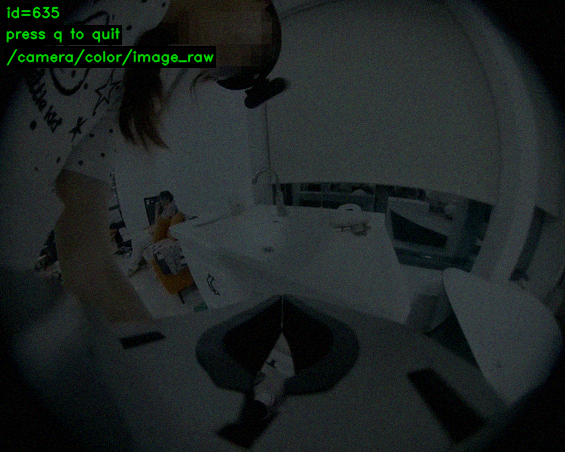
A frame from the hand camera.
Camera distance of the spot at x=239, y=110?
approx. 69.7 cm
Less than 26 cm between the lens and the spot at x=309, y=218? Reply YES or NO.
NO
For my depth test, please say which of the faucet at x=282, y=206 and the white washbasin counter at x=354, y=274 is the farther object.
the faucet
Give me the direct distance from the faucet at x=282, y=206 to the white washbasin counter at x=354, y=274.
approx. 46.8 cm
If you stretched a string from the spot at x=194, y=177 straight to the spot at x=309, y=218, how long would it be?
approx. 133.2 cm
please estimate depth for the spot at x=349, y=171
approx. 67.4 cm
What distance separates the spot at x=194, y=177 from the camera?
approx. 123.2 cm
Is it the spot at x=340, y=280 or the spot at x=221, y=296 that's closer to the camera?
the spot at x=340, y=280
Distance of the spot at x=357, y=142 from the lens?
approx. 59.1 cm
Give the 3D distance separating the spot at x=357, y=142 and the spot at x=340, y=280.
approx. 72.3 cm
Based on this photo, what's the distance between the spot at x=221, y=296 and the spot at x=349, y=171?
approx. 94.6 cm
